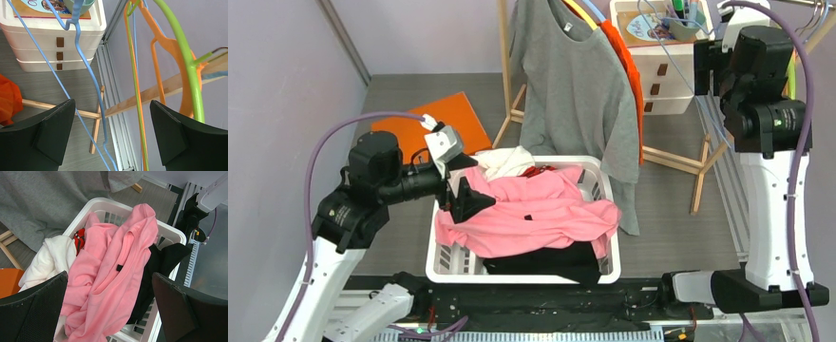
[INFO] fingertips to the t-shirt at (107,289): 6 in.
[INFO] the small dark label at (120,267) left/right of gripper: Right.
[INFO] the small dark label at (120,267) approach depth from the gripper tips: 5 in.
